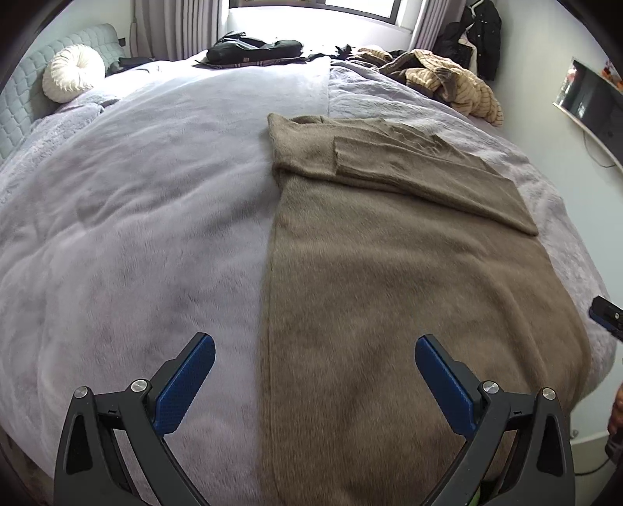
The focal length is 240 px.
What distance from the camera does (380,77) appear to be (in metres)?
0.585

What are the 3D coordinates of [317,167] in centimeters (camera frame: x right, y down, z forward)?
(0.4, -10.7, 24.9)

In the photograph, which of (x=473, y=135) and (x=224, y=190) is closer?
(x=224, y=190)

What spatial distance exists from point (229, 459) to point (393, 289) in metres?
0.162

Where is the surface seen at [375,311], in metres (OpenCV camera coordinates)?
(0.043, 0.033, 0.161)

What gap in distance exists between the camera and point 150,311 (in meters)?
0.132

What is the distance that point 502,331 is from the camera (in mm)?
156

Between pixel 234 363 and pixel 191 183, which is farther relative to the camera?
pixel 191 183

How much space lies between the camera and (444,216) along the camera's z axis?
0.814ft

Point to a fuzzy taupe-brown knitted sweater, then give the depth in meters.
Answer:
[389, 292], 0.173 meters

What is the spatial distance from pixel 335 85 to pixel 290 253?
58.8 cm

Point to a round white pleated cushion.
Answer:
(72, 72)

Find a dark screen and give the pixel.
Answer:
(595, 104)

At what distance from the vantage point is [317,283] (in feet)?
0.541

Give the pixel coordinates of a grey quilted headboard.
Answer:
(23, 104)

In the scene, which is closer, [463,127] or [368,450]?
[368,450]

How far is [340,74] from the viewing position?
57.8 cm

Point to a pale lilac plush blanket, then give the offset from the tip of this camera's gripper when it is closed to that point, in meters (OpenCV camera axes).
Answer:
(136,233), offset (-0.148, -0.061, 0.029)

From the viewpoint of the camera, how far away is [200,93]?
34.2 centimetres

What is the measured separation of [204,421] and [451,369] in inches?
5.18

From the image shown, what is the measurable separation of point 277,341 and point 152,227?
0.142m

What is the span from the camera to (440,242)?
21.3 cm
